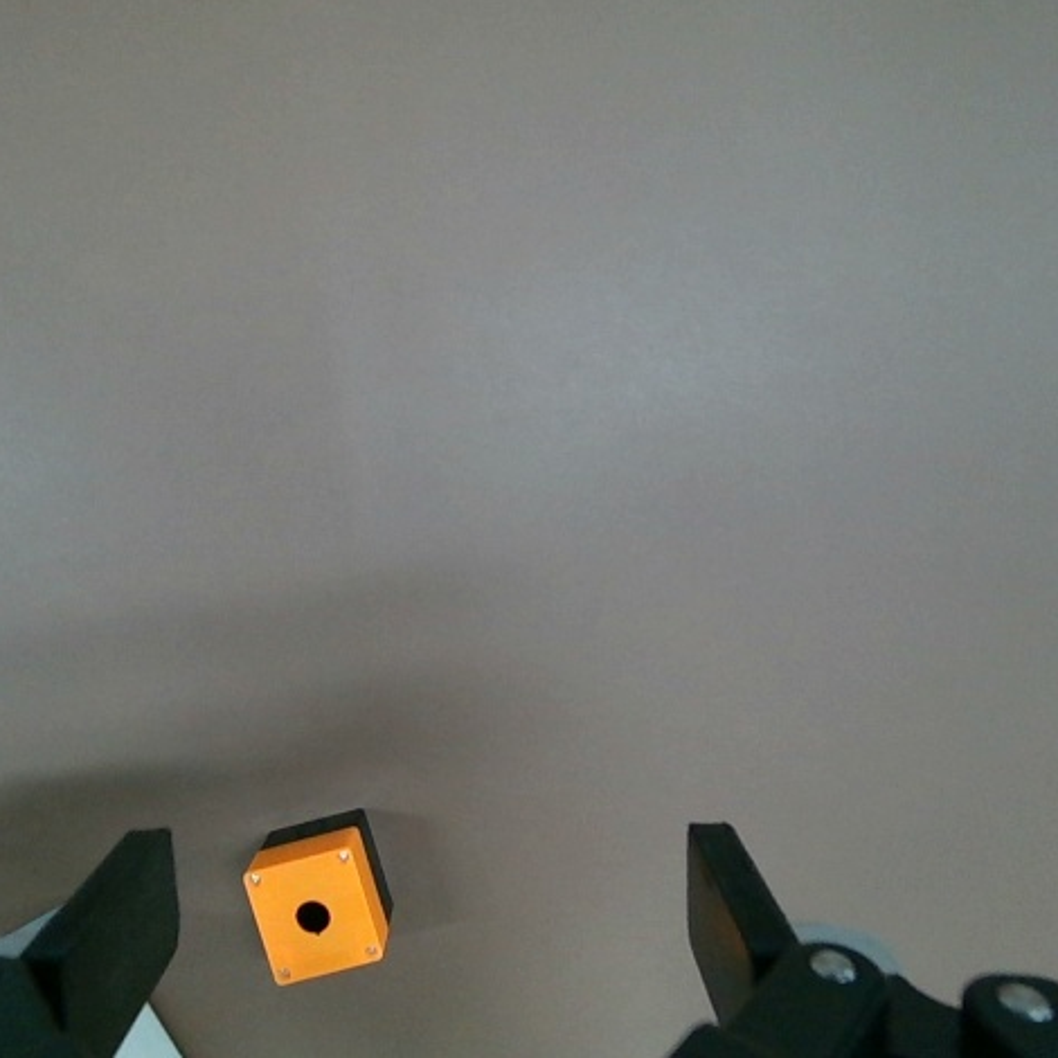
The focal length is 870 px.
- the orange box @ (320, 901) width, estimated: 8.7 centimeters.
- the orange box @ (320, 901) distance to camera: 55.1 centimeters.
